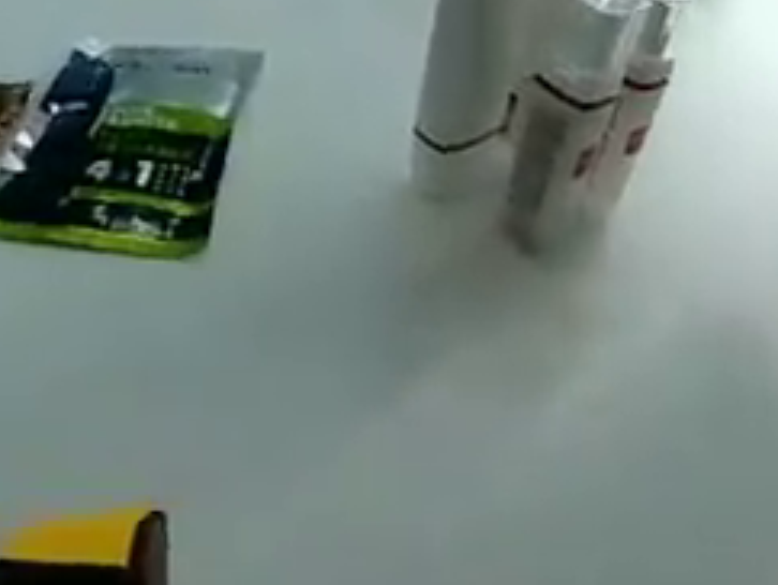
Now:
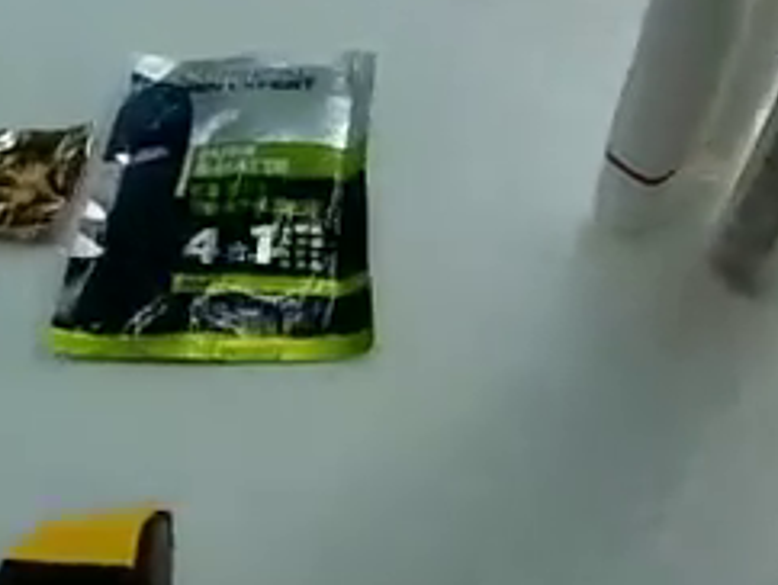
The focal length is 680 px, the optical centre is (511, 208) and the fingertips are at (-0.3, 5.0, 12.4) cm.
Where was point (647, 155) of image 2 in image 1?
[440, 126]
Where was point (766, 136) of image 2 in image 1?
[526, 108]
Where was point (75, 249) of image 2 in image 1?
[5, 164]
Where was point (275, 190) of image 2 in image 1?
[162, 139]
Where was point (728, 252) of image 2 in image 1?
[509, 214]
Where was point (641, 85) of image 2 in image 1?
[433, 67]
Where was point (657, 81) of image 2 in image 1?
[443, 63]
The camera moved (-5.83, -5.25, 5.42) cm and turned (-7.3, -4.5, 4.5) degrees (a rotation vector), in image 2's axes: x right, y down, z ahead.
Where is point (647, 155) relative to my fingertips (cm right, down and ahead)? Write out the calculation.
Same point in image 1: (440, 126)
Lens distortion: small
With the camera's turn undone = (440, 126) rotated by (7.3, 4.5, -4.5) degrees = (483, 41)
Parallax in x = 483 - 647 = -164 px
Pixels from centre = 483 - 511 = -28 px
Depth = (focal length * move right - pixels from centre * move ahead) / parallax = (680 * (-5.83) - (-28) * 5.42) / (-164) = (-3964.4 - (-151.76)) / (-164) = -3812.64 / (-164) = 23.2 cm
Right of the camera = (x - centre x) * depth / focal length = (647 - 511) * 23.2 / 680 = 4.6 cm
Down from the camera = (y - centre y) * depth / focal length = (155 - 208) * 23.2 / 680 = -1.8 cm
Offset = (right, down, depth) - fingertips = (4.6, -1.8, 23.2) - (-0.3, 5.0, 12.4) = (4.9, -6.8, 10.8) cm
Would the fingertips close on that exact spot? no
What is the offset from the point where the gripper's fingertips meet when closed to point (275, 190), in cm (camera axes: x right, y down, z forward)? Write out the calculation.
Same point in image 1: (162, 139)
Lens distortion: large, but it has little effect on this depth
With the camera's turn undone = (162, 139) rotated by (7.3, 4.5, -4.5) degrees = (214, 79)
Parallax in y = 79 - 190 = -111 px
Pixels from centre = 79 - 208 = -129 px
Depth = (focal length * move down - pixels from centre * move ahead) / parallax = (680 * (-5.25) - (-129) * 5.42) / (-111) = (-3570 - (-699.18)) / (-111) = -2870.82 / (-111) = 25.9 cm
Right of the camera ≈ -9.4 cm
Down from the camera ≈ -0.7 cm
Offset = (right, down, depth) - fingertips = (-9.4, -0.7, 25.9) - (-0.3, 5.0, 12.4) = (-9.1, -5.7, 13.5) cm
Would the fingertips close on that exact spot? no
